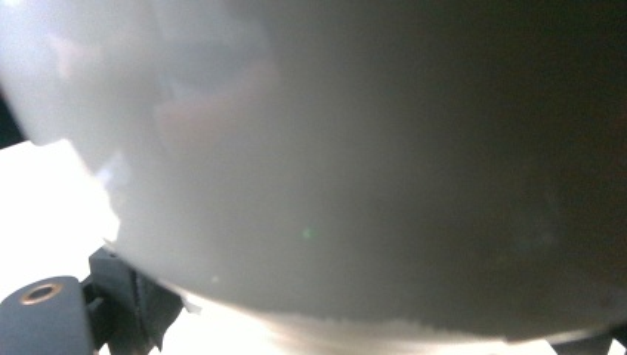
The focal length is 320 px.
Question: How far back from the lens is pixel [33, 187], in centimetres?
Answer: 37.3

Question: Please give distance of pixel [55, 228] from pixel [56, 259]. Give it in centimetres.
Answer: 4.9

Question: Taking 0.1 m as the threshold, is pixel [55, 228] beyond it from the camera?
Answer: Yes.

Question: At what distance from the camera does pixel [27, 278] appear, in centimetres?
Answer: 25.8

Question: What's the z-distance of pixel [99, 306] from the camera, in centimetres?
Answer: 7.0

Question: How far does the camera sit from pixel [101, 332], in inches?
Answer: 2.8

